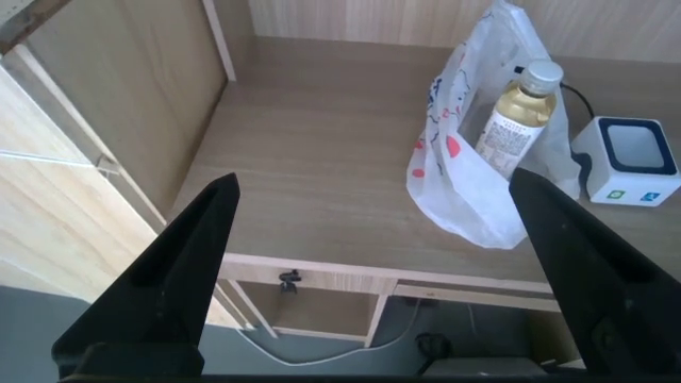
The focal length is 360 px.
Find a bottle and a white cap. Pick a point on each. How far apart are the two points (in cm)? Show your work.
Bottle: pixel (526, 104), depth ≈ 38.4 cm
White cap: pixel (543, 73), depth ≈ 36.3 cm
Difference across the image ≈ 2.7 cm
Depth difference = 38.4 - 36.3 = 2.1 cm
Straight-line distance = √(difference across the image² + depth difference²) = √(2.7² + 2.1²) = 3.4 cm
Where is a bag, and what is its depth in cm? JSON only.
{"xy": [458, 187], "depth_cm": 41.8}
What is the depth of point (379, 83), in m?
0.612
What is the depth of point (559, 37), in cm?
62.6
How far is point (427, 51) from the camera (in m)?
0.664
